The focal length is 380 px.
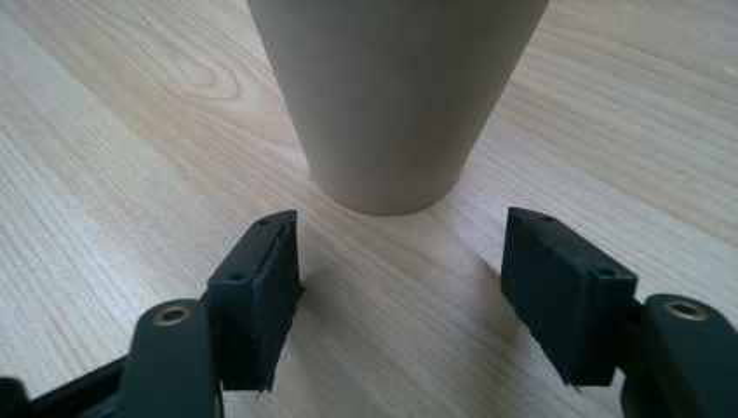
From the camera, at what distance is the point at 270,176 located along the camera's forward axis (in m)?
0.128

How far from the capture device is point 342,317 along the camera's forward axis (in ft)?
0.337

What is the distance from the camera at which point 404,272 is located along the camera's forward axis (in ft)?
0.359

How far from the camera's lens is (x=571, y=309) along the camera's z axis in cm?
6.5

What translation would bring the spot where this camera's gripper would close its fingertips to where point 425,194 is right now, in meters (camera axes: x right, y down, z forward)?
(0.008, -0.011, 0.000)

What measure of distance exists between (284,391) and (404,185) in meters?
0.061

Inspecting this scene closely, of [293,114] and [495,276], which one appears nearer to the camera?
[293,114]

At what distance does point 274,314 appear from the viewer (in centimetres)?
7.0

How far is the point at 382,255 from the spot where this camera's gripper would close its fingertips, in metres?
0.009

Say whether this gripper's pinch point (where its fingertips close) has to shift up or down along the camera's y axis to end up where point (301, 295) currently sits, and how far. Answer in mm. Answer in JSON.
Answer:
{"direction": "down", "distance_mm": 18}

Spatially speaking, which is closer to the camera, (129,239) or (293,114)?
(293,114)

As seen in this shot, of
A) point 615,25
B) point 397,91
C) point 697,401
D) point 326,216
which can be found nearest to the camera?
point 697,401

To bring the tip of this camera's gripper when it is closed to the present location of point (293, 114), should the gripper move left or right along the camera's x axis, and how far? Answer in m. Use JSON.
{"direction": "left", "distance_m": 0.025}

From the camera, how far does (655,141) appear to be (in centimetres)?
13.4

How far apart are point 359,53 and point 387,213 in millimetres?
62

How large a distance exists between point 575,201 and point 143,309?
0.134 meters

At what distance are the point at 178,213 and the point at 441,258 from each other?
8.4 centimetres

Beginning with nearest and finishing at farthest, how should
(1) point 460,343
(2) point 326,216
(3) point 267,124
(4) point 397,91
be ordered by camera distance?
(4) point 397,91 → (1) point 460,343 → (2) point 326,216 → (3) point 267,124

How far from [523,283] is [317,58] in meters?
0.062

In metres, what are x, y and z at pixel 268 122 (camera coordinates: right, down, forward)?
(-0.037, -0.032, 0.140)

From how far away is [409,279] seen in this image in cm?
10.8

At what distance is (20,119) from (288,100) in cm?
13.2

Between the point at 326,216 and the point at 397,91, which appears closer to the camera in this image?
the point at 397,91

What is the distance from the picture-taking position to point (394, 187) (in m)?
0.103

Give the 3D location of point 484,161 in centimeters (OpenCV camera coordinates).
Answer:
(4.0, -1.6, 13.0)

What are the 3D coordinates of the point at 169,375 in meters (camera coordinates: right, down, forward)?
(-0.025, 0.021, 0.048)

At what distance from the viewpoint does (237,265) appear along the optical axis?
0.214 ft
